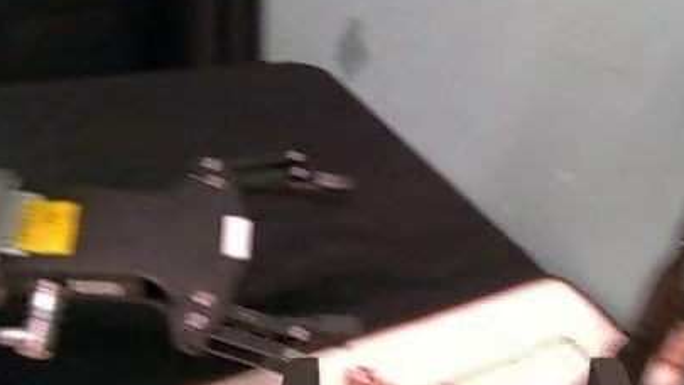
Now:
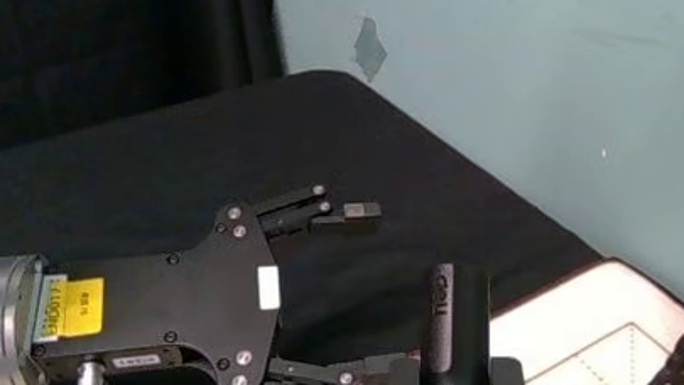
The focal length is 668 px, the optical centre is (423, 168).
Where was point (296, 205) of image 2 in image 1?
[271, 166]
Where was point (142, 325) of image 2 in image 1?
[110, 253]
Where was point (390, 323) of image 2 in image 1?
[339, 305]
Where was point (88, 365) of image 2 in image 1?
[50, 284]
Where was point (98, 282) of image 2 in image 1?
[72, 206]
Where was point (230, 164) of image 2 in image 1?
[200, 135]
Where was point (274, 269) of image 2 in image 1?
[243, 222]
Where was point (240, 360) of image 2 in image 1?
[201, 300]
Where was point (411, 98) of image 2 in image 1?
[386, 101]
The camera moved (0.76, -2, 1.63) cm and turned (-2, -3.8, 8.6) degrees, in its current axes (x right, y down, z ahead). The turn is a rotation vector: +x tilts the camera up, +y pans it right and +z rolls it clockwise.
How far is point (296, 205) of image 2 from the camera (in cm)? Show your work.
Match in image 1: (271, 166)
Lens distortion: small
Without the rotation = (271, 166) rotated by (2, 3.8, -8.6) degrees = (316, 162)
Shift in y = 162 - 205 = -43 px
Pixels from centre = 162 - 168 = -6 px
Depth = (focal length · move down - pixels from centre · move ahead) / shift = (668 · (-2) - (-6) · 1.63) / (-43) = (-1336 - (-9.78)) / (-43) = -1326.22 / (-43) = 30.8 cm
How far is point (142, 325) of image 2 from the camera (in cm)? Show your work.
Match in image 1: (110, 253)
Lens distortion: small
Without the rotation = (110, 253) rotated by (2, 3.8, -8.6) degrees = (177, 269)
Shift in y = 269 - 325 = -56 px
Pixels from centre = 269 - 168 = 101 px
Depth = (focal length · move down - pixels from centre · move ahead) / shift = (668 · (-2) - 101 · 1.63) / (-56) = (-1336 - 164.63) / (-56) = -1500.63 / (-56) = 26.8 cm
